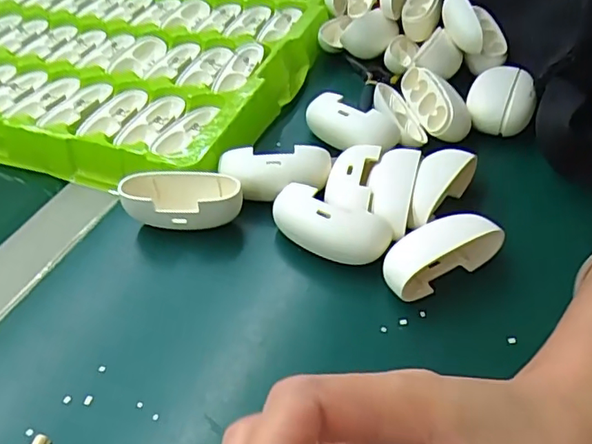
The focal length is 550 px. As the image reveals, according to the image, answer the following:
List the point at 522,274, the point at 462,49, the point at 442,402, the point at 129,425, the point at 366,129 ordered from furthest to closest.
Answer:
the point at 462,49
the point at 366,129
the point at 522,274
the point at 129,425
the point at 442,402

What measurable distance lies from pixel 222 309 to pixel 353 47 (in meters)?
0.25

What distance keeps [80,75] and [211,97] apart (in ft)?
0.38

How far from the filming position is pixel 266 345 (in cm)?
27.5

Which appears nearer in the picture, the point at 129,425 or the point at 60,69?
the point at 129,425

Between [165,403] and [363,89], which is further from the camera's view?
[363,89]

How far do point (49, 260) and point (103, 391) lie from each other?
9.7cm

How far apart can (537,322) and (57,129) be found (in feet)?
1.02

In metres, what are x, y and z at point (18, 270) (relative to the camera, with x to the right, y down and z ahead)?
(-0.157, 0.028, 0.314)

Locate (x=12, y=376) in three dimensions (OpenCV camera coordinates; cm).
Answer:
(-13.6, 7.4, 26.5)

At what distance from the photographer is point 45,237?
0.33m

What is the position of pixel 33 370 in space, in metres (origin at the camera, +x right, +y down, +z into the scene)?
(-0.127, 0.072, 0.267)

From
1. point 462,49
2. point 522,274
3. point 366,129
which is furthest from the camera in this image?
point 462,49

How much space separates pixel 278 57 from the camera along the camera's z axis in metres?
0.42

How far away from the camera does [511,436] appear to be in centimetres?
15.0

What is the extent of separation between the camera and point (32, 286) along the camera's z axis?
1.000 ft

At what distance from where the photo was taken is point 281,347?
0.897ft

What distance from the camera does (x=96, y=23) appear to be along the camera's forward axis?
490mm

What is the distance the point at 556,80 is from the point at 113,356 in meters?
0.32

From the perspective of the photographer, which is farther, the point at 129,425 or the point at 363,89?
the point at 363,89

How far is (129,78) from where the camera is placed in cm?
40.8

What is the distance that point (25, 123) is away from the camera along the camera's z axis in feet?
1.21

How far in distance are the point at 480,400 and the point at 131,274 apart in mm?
206
